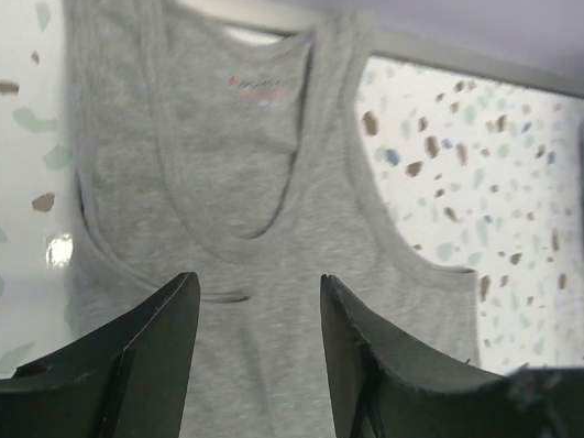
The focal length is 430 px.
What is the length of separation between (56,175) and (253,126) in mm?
119

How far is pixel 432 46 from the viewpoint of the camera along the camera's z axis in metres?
0.379

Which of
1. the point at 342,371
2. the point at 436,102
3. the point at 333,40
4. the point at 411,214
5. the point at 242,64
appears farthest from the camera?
the point at 436,102

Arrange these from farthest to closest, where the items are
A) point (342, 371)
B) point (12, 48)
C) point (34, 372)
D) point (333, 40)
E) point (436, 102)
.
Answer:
point (436, 102), point (333, 40), point (12, 48), point (342, 371), point (34, 372)

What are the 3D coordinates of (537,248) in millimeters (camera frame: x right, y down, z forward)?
(253, 30, 446)

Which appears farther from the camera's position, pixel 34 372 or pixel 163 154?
pixel 163 154

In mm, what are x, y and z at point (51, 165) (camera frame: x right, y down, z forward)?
(-121, -27, 211)

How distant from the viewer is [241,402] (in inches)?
10.17

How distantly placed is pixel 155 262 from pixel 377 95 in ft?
0.696

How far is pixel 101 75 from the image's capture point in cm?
22.6

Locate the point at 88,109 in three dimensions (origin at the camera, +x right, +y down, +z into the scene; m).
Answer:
(-0.107, -0.058, 0.221)

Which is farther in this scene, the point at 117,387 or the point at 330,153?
the point at 330,153

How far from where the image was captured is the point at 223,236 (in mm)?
258

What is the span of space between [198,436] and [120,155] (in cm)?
16.3

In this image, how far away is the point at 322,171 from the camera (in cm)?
30.1

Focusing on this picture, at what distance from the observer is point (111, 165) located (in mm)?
226

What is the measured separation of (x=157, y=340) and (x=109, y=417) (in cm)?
2.7

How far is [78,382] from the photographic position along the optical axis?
2.43 inches

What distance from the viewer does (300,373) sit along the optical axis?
0.282 meters

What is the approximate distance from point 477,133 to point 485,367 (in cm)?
21.3

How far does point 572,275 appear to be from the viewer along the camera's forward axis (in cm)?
48.2
